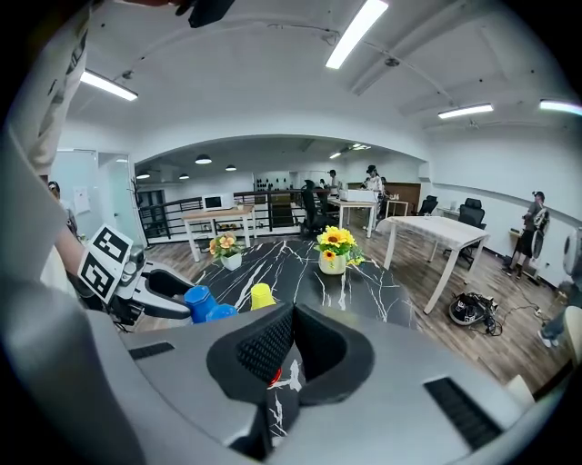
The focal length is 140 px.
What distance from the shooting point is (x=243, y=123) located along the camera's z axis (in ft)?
7.48

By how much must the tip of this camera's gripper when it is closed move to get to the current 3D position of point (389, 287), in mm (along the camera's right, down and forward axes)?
(346, 131, 308)

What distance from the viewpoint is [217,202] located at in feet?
6.63

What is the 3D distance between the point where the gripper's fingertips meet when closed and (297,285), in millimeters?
375

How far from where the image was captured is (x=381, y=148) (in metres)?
3.02

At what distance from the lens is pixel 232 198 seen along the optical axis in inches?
87.13

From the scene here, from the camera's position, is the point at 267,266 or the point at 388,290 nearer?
the point at 388,290

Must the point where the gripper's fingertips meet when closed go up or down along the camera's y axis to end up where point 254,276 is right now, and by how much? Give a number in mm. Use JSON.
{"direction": "down", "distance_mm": 106}

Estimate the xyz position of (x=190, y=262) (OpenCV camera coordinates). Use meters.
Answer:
(-1.792, 0.451, 2.022)

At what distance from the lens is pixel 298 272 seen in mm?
534

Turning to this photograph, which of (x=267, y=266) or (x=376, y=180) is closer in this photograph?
(x=267, y=266)

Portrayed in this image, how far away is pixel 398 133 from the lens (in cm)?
279.6

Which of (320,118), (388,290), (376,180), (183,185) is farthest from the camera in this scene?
(183,185)

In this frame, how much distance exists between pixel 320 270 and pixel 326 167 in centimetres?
557.1

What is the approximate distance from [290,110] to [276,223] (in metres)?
2.70

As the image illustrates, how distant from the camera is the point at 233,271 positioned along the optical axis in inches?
21.36

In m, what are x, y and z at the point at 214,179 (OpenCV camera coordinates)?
(-2.866, -2.032, 4.304)

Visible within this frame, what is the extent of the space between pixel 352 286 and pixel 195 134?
370.8cm

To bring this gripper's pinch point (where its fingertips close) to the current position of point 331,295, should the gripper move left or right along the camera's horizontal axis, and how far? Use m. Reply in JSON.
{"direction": "right", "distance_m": 0.125}

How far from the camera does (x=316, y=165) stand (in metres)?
5.04

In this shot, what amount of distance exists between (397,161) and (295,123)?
14.584 feet

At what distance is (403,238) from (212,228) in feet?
15.05

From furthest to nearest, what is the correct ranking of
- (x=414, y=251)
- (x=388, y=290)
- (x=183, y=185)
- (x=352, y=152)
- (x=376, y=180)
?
1. (x=352, y=152)
2. (x=183, y=185)
3. (x=376, y=180)
4. (x=414, y=251)
5. (x=388, y=290)

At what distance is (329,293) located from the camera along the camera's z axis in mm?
418

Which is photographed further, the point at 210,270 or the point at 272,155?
the point at 272,155

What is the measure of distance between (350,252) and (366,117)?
4.06 metres

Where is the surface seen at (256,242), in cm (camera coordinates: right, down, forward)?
(-78.7, 12.9, 283.2)
